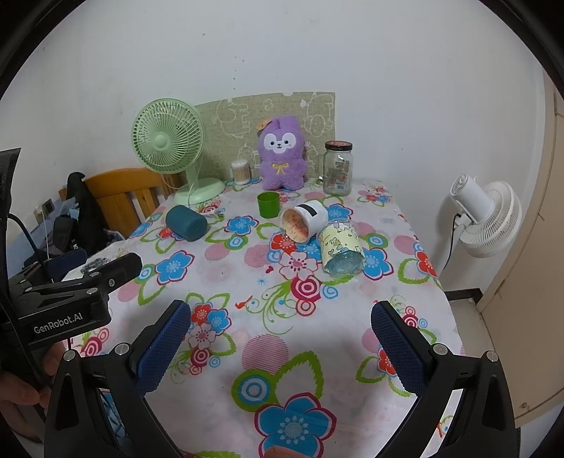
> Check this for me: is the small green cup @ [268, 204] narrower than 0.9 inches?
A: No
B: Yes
A: No
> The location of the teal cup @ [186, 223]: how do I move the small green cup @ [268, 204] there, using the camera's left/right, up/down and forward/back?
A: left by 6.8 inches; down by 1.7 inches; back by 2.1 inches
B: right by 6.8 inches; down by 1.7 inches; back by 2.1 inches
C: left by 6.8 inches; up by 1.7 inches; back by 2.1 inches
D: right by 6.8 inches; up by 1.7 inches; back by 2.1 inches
A: left by 6.8 inches; down by 1.7 inches; back by 2.1 inches
